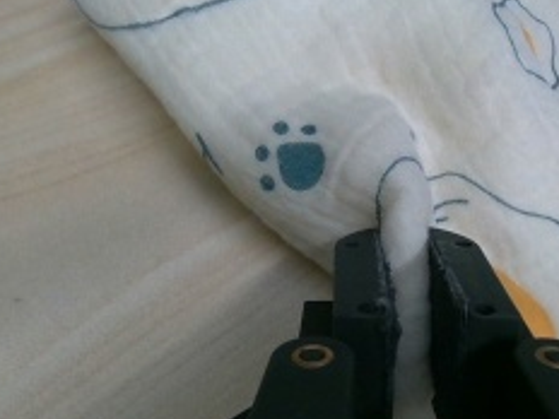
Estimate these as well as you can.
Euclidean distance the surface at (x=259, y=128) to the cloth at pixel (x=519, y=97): 2 in
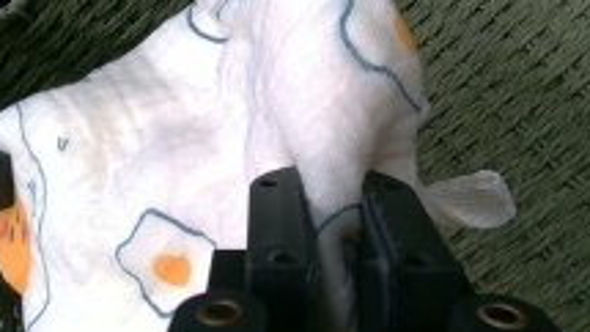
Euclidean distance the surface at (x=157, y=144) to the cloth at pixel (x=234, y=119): 1 in
